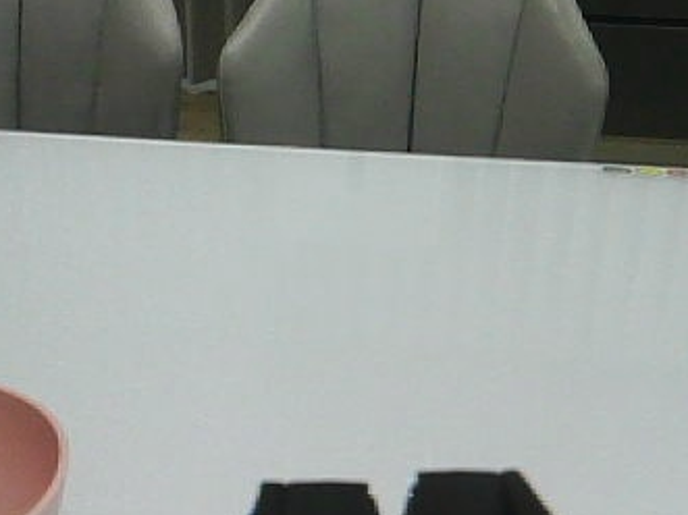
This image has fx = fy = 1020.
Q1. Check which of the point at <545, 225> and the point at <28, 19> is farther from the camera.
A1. The point at <28, 19>.

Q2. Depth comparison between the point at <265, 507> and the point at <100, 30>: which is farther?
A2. The point at <100, 30>.

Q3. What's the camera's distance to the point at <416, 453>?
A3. 47.6 centimeters.

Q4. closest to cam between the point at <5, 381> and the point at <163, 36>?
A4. The point at <5, 381>.

